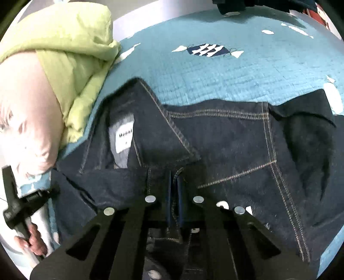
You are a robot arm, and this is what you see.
the teal quilted bedspread near (215, 82) to the white label near (123, 137) dist: 0.18 metres.
the dark denim jacket near (226, 140) range from camera: 0.15 metres.
d(the point at (177, 46), the dark denim jacket near (226, 140)): 0.30 metres.
range to the white label near (123, 137): 0.21 metres.
direct distance the point at (78, 61)–the point at (221, 110): 0.35 metres.
the point at (199, 42) to the point at (128, 116) dist: 0.28 metres.
